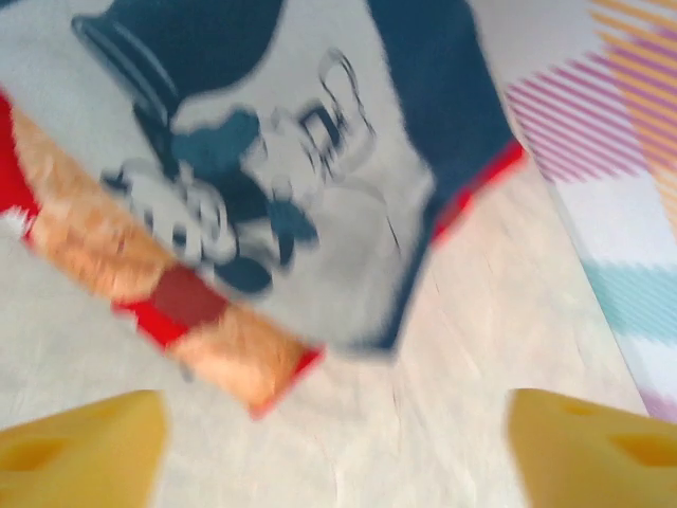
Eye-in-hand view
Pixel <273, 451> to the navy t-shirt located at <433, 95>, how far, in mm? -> Around 234 millimeters.
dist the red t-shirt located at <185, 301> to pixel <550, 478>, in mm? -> Around 161 millimeters.
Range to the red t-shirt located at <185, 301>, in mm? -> Around 194 millimeters.
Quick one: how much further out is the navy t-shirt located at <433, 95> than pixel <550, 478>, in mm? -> Around 131 millimeters.
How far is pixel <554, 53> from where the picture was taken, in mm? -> Around 273 millimeters.
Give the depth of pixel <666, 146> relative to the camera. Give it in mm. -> Around 257 millimeters.
